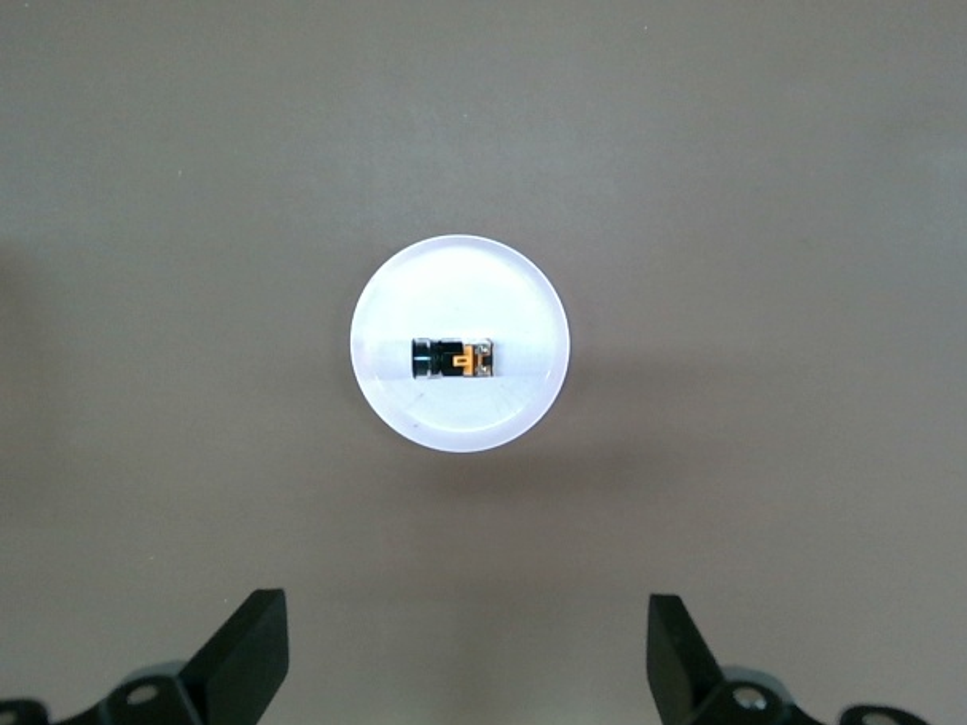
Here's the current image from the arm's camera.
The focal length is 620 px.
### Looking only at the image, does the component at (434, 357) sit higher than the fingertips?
Yes.

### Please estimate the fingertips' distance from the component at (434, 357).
362 millimeters.

